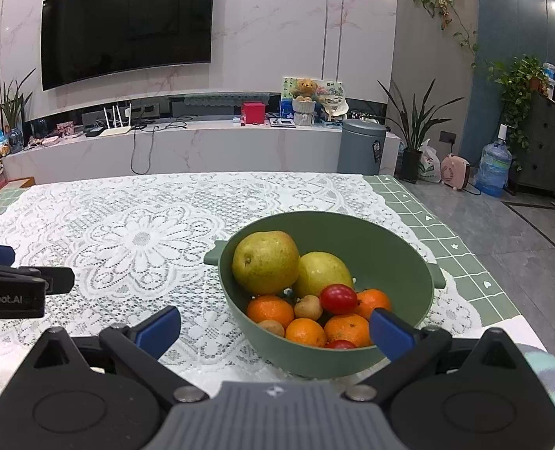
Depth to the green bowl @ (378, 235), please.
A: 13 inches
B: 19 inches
A: 13 inches
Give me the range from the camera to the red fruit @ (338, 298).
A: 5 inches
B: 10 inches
B: 10 inches
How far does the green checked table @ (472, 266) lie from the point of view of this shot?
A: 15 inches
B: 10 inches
A: 15 inches
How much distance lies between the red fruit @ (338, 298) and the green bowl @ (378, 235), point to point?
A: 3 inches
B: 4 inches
B: 4 inches
